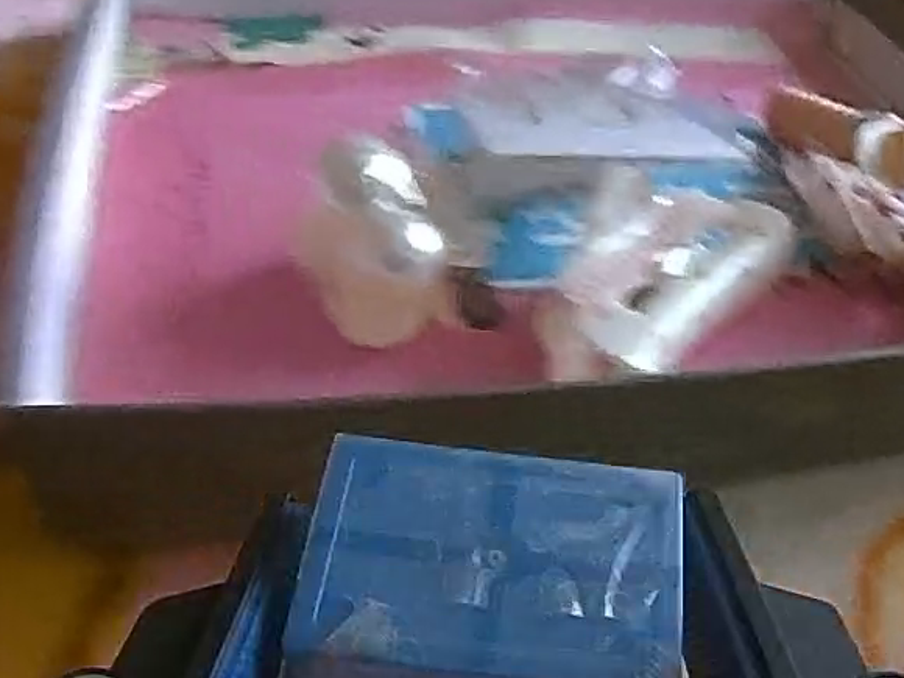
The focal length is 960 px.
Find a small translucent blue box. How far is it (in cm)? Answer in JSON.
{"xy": [473, 591], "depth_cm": 9.7}
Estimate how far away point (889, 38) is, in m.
0.358
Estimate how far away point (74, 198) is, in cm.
22.2
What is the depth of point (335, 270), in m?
0.204
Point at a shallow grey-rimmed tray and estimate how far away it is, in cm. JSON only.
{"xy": [117, 473], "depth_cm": 15.6}
